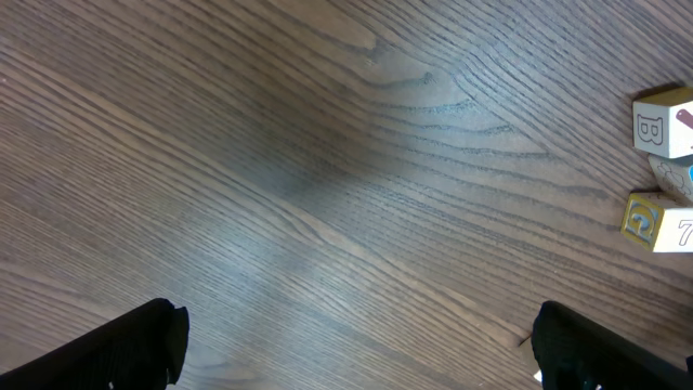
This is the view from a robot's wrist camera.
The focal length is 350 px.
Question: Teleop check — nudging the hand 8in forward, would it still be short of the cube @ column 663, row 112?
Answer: No

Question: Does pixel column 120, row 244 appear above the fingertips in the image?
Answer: Yes.

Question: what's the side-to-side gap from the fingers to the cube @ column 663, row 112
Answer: The side offset from the fingertips to the cube @ column 663, row 112 works out to 6.9in to the right.

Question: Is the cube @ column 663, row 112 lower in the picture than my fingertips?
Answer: No.

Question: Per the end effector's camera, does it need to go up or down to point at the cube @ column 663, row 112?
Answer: In my own camera frame, to point at the cube @ column 663, row 112 I have to go up.

